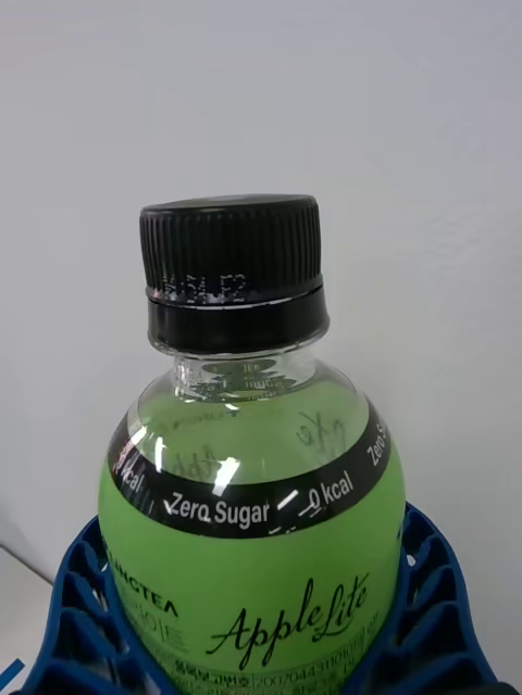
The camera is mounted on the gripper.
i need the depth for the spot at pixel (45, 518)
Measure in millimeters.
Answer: Approx. 519 millimeters
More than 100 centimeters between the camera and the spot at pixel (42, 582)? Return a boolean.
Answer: False
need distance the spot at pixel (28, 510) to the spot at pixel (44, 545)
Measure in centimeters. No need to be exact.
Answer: Approx. 6 centimeters
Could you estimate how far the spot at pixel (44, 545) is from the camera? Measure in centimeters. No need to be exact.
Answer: Approx. 56 centimeters
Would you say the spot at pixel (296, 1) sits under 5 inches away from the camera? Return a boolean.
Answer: False
